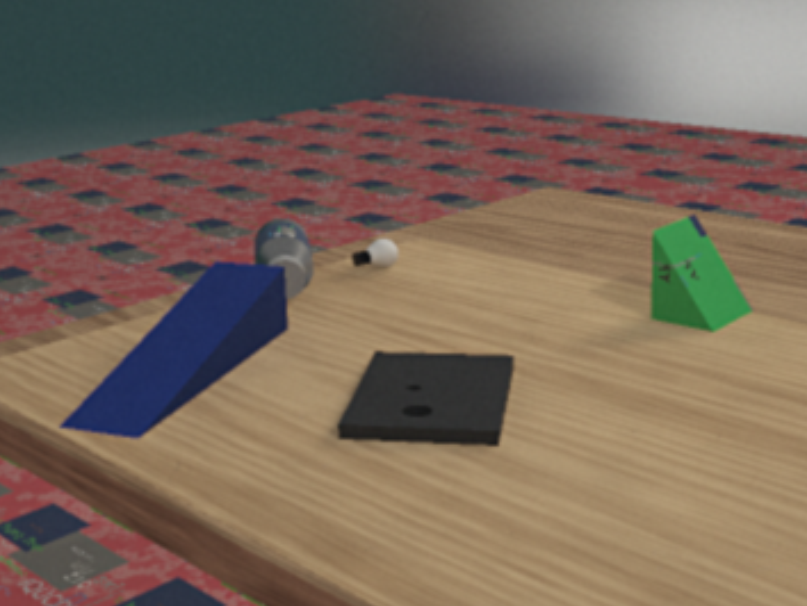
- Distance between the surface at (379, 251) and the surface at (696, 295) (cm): 26.4 cm
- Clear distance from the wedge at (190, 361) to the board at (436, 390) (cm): 8.5 cm
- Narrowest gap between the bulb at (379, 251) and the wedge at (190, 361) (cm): 13.7 cm
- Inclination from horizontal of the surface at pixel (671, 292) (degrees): 89 deg
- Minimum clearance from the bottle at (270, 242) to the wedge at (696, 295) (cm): 24.6 cm
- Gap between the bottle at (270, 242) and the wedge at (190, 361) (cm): 3.6 cm
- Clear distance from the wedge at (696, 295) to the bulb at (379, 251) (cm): 22.5 cm
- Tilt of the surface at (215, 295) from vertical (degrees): 77 deg
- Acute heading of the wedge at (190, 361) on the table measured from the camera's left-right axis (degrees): 70 deg
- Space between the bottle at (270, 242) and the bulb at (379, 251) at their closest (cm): 3.4 cm
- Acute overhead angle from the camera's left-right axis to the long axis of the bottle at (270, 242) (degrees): 83 deg
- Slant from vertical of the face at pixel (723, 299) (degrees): 37 deg
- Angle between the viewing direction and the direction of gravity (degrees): 72 deg
